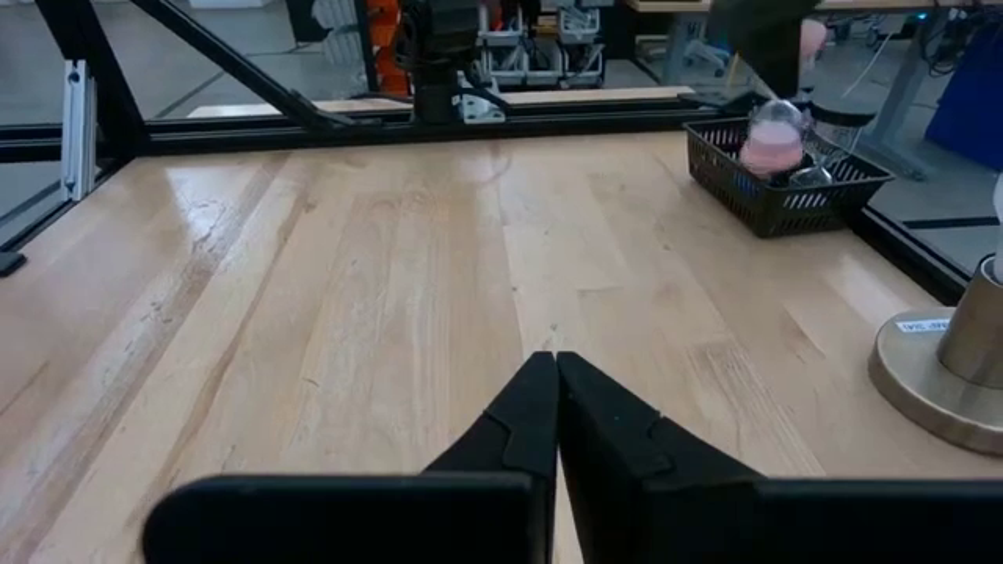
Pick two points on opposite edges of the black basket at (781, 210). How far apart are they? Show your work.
True size: about 15.7 cm
Edges: (688, 156), (855, 212)
Apparent size = sqrt((855 - 688)^2 + (212 - 156)^2) = 176 px
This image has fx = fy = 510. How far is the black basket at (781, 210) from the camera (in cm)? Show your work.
Depth = focal length * true size / apparent size = 510 * 15.7 / 176 = 45.5 cm
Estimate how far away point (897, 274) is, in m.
0.39
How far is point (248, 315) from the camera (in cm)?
36.3
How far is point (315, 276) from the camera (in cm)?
40.1
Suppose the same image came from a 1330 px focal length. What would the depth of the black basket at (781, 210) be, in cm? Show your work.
Depth = focal length * true size / apparent size = 1330 * 15.7 / 176 = 118.6 cm
